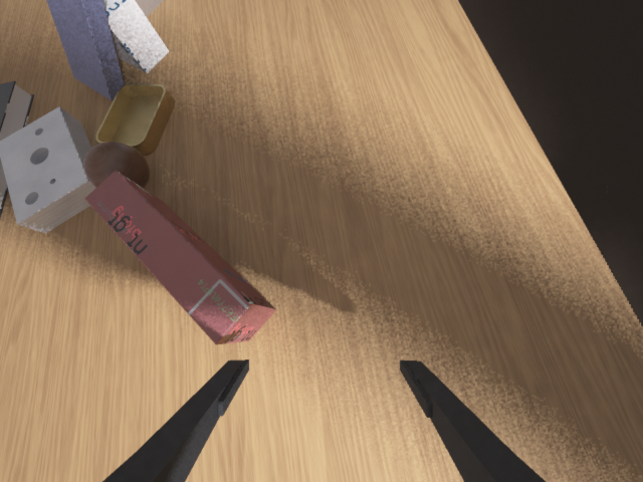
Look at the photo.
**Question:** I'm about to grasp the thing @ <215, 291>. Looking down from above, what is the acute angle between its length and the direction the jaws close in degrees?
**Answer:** 41 deg.

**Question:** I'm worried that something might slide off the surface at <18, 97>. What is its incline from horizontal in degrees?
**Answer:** 90 deg.

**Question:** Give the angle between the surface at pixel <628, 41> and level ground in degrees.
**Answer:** 90 deg.

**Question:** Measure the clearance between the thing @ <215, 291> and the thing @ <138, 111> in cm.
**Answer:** 5 cm.

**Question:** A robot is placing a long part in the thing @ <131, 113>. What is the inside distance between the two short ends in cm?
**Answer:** 6 cm.

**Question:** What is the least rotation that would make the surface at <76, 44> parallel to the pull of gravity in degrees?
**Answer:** 34 deg.

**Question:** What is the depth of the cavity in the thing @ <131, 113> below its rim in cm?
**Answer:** 1 cm.

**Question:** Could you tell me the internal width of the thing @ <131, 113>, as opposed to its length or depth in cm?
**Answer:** 4 cm.

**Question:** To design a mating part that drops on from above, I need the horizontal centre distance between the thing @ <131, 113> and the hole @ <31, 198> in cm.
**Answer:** 10 cm.

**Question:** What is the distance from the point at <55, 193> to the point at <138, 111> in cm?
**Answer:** 10 cm.

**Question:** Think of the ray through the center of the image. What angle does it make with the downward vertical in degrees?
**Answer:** 19 deg.

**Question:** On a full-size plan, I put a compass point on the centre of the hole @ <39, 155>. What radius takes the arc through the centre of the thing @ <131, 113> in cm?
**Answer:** 8 cm.

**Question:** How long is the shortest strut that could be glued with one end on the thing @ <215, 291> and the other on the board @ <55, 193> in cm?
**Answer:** 4 cm.

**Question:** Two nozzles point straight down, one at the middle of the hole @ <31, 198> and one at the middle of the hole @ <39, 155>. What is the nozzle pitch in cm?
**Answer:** 4 cm.

